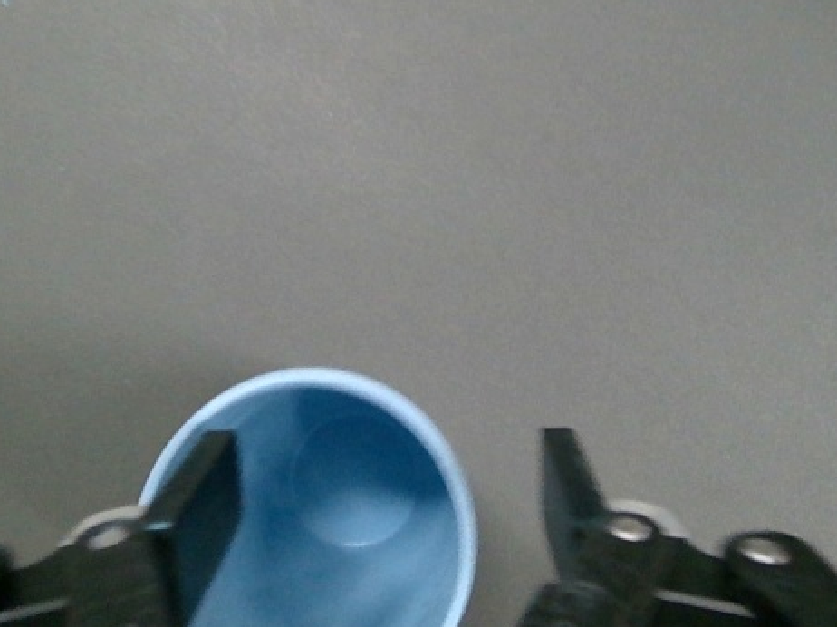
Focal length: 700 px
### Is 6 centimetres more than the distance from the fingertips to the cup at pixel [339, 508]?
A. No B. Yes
A.

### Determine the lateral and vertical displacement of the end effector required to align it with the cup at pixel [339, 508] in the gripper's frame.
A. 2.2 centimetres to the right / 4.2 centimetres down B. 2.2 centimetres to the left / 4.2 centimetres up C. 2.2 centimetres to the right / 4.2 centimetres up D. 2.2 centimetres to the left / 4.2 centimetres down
D.

